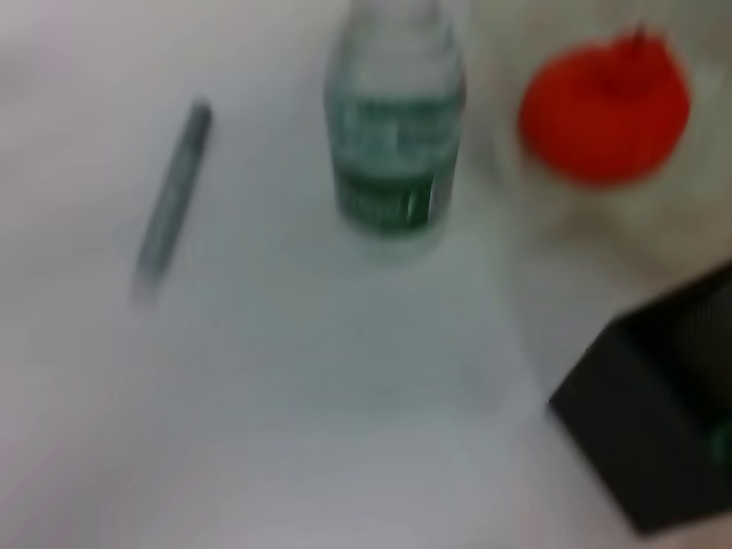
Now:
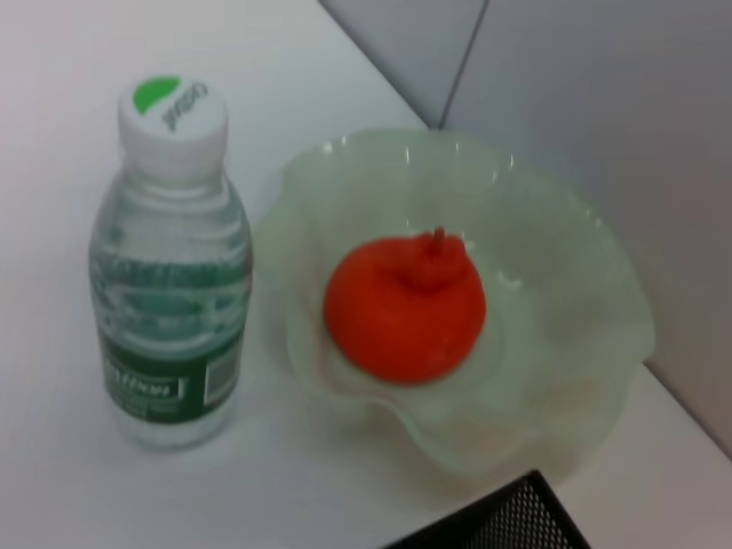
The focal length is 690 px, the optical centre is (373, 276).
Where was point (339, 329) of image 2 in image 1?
[538, 143]
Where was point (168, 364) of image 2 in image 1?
[399, 184]
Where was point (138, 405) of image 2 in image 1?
[373, 220]
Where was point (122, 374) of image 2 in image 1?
[359, 194]
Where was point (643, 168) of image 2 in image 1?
out of view
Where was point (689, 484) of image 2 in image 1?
out of view
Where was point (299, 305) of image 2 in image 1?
[498, 123]
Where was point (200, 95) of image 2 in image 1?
out of view
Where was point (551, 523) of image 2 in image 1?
out of view
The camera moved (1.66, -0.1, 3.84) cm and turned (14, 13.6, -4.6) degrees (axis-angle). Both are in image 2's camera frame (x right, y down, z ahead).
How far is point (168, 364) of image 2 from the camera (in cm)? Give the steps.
In image 1: (399, 184)
Lens distortion: small
Corrected for the turn = (399, 184) rotated by (-14, -13.6, 4.6) degrees = (233, 350)
Parallax in x = 233 - 168 = 65 px
Pixels from centre = 233 - 373 = -140 px
Depth = (focal length * move right - pixels from centre * move ahead) / parallax = (690 * 1.66 - (-140) * 3.84) / 65 = (1145.4 - (-537.6)) / 65 = 1683 / 65 = 25.9 cm
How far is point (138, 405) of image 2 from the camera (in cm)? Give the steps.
In image 1: (373, 220)
Lens distortion: small
Corrected for the turn = (373, 220) rotated by (-14, -13.6, 4.6) degrees = (202, 385)
Parallax in x = 202 - 138 = 64 px
Pixels from centre = 202 - 373 = -171 px
Depth = (focal length * move right - pixels from centre * move ahead) / parallax = (690 * 1.66 - (-171) * 3.84) / 64 = (1145.4 - (-656.64)) / 64 = 1802.04 / 64 = 28.2 cm
